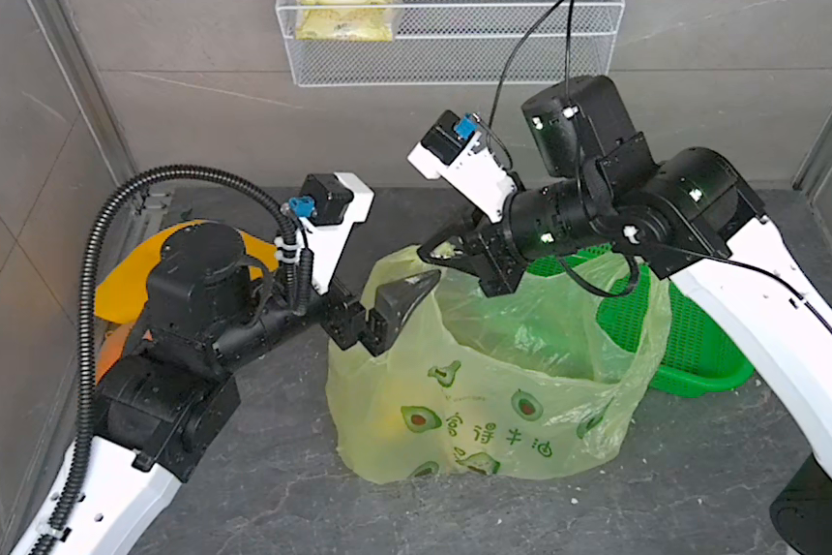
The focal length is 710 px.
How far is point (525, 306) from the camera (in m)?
0.879
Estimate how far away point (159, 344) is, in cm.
50.6
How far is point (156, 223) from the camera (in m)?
1.218
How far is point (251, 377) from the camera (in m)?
1.003
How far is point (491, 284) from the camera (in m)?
0.576
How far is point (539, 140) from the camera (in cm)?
52.8
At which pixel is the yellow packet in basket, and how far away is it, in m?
(327, 14), 0.882 m
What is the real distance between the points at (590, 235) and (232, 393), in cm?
29.1
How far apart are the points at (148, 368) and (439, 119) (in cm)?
28.4
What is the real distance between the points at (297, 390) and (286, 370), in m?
0.039
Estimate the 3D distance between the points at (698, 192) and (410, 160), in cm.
22.8
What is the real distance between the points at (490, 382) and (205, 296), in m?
0.344
